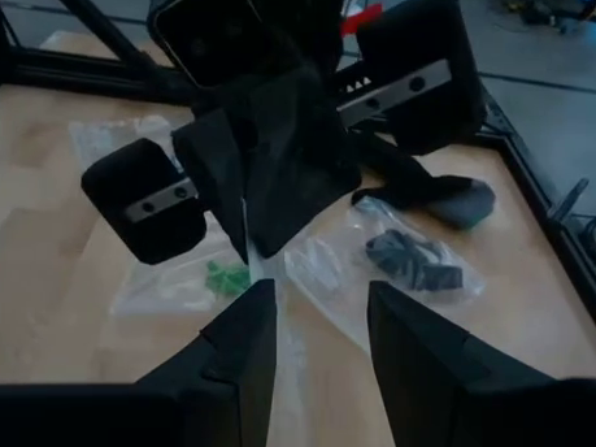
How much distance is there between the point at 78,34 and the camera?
0.674 metres

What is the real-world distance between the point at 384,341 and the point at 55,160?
1.604ft

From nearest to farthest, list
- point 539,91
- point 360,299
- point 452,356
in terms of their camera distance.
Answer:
point 452,356 < point 360,299 < point 539,91

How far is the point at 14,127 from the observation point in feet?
1.622

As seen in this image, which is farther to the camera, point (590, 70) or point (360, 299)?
point (590, 70)

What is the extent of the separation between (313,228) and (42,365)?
0.911 feet

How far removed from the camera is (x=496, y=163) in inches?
24.49

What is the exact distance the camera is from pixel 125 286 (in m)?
0.370

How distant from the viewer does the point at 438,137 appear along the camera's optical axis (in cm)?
20.0

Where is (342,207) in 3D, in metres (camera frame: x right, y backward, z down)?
(0.051, -0.493, -0.019)

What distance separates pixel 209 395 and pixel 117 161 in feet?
0.604

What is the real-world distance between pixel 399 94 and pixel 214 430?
0.170 m

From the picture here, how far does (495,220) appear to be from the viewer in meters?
0.530

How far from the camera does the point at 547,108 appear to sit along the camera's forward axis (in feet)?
8.258

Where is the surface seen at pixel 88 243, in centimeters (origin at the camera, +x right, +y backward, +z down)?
(-20.2, -39.6, 1.9)

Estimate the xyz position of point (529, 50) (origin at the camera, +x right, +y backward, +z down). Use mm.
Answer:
(1678, -3133, -1261)

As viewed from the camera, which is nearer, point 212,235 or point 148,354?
point 148,354

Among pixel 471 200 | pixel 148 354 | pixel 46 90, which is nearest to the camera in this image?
pixel 148 354

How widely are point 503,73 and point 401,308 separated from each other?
3130mm

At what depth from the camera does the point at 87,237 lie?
1.316 feet

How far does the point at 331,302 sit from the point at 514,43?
3.480 meters

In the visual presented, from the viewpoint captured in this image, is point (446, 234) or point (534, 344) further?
point (446, 234)

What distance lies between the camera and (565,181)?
199.0 cm
